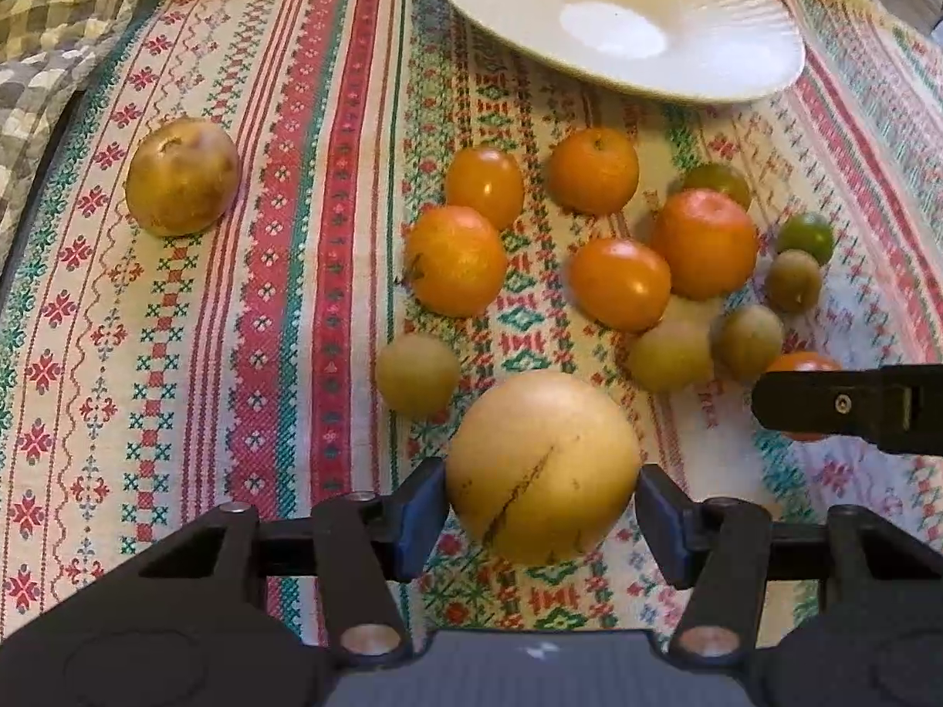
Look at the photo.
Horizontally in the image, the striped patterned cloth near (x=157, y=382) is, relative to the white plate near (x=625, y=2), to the left.
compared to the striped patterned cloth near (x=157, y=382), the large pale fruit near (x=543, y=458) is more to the right in this shot.
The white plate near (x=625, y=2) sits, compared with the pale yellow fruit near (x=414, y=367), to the right in the photo.
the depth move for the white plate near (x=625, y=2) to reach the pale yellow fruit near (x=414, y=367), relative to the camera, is closer
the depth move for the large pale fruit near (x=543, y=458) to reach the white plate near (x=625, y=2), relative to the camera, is farther
